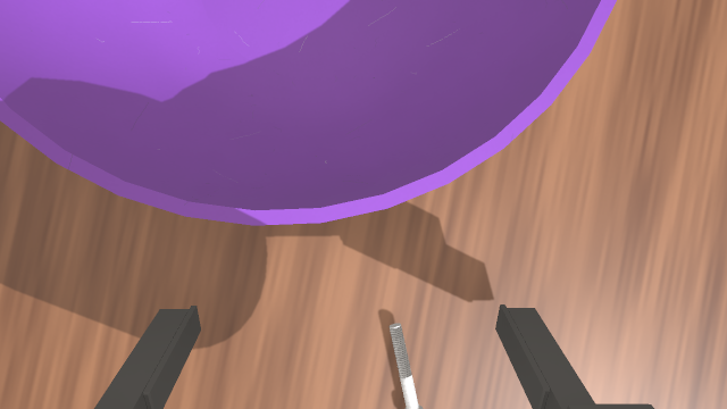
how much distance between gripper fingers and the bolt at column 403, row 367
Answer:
The straight-line distance between the gripper tips and the bolt at column 403, row 367 is 24 mm.
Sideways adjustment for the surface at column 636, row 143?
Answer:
The sideways correction needed to align the end effector with the surface at column 636, row 143 is 95 mm to the right.
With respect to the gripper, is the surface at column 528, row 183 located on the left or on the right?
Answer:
Horizontally, the surface at column 528, row 183 is offset from the gripper to the right.
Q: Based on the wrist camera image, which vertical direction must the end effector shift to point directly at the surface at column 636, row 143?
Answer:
Judging by the wrist camera, the tool tip reaches alignment with the surface at column 636, row 143 by moving up.
